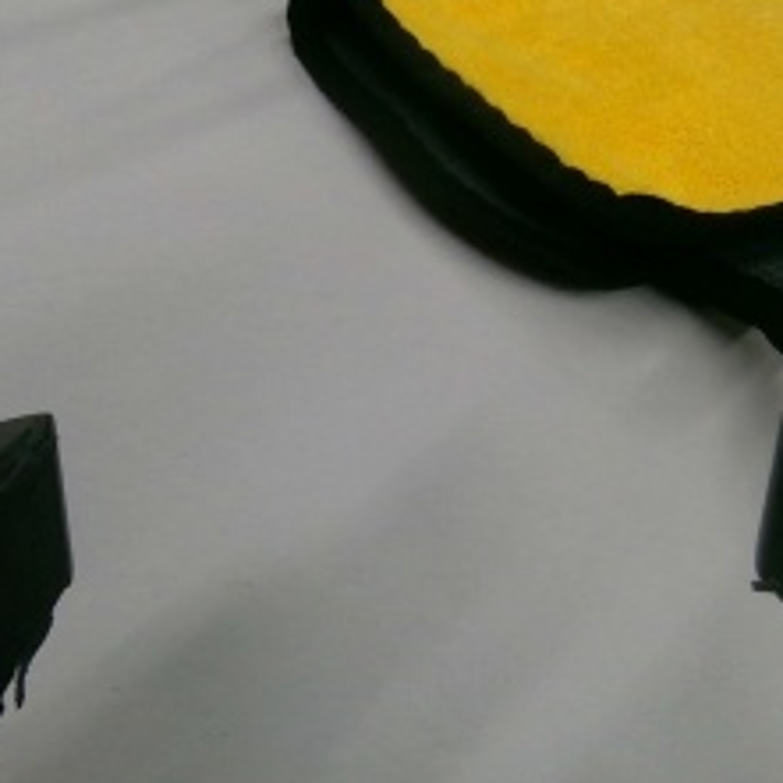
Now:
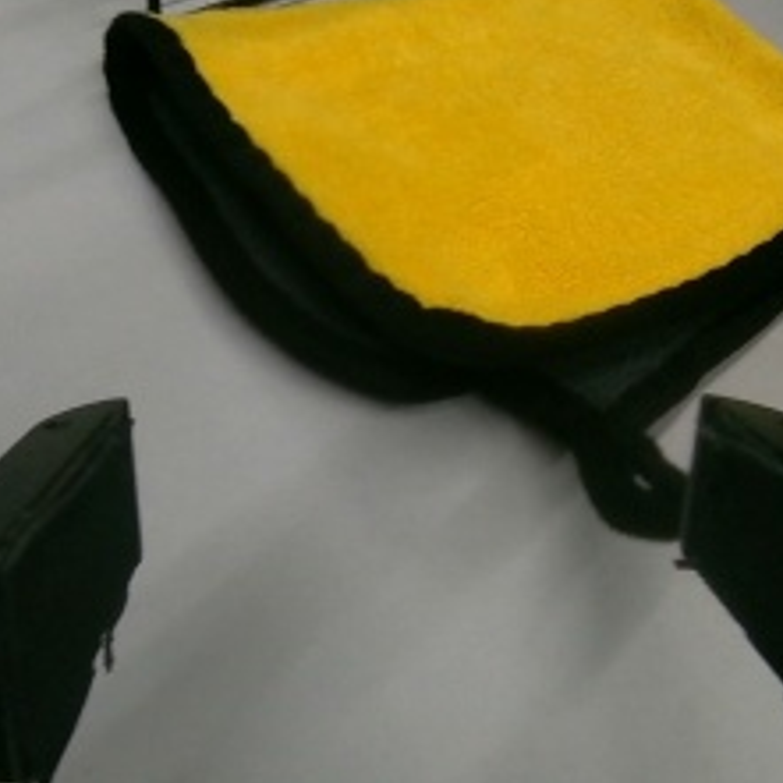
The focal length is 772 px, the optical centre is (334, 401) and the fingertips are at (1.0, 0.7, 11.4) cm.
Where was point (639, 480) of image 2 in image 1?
out of view
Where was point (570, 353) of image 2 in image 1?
[743, 244]
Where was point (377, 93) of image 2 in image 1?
[535, 32]
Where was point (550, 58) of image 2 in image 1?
[686, 4]
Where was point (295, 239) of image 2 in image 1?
[492, 142]
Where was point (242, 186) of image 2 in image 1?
[434, 102]
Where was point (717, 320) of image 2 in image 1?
out of view
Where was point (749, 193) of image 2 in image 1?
out of view
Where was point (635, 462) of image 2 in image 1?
out of view
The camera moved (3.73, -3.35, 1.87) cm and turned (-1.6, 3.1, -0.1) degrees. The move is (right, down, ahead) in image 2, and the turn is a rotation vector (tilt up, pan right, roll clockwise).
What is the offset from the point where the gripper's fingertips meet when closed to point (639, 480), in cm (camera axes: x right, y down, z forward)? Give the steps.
Same point in image 1: out of view, so can't triangulate
Estimated depth ≈ 15.8 cm
Right of the camera = (x − centre x) × depth ÷ focal length = (639 − 334) × 15.8 ÷ 772 = 6.2 cm
Down from the camera = (y − centre y) × depth ÷ focal length = (480 − 401) × 15.8 ÷ 772 = 1.6 cm
Offset = (right, down, depth) − fingertips = (6.2, 1.6, 15.8) − (1.0, 0.7, 11.4) = (5.2, 0.9, 4.4) cm
Between the fingers? no
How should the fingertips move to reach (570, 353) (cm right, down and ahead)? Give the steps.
Same point in image 1: (743, 244)
Lens distortion: small
With the camera's turn undone = (743, 244) rotated by (1.6, -3.1, 0.1) degrees = (693, 227)
Parallax in y = 227 − 353 = -126 px
Pixels from centre = 227 − 401 = -174 px
Depth = (focal length × move down − pixels from centre × move ahead) ÷ parallax = (772 × (-3.35) − (-174) × 1.87) ÷ (-126) = (-2586.2 − (-325.38)) ÷ (-126) = -2260.82 ÷ (-126) = 17.9 cm
Right of the camera = (x − centre x) × depth ÷ focal length = (570 − 334) × 17.9 ÷ 772 = 5.5 cm
Down from the camera = (y − centre y) × depth ÷ focal length = (353 − 401) × 17.9 ÷ 772 = -1.1 cm
Offset = (right, down, depth) − fingertips = (5.5, -1.1, 17.9) − (1.0, 0.7, 11.4) = (4.5, -1.8, 6.5) cm
Between the fingers? no
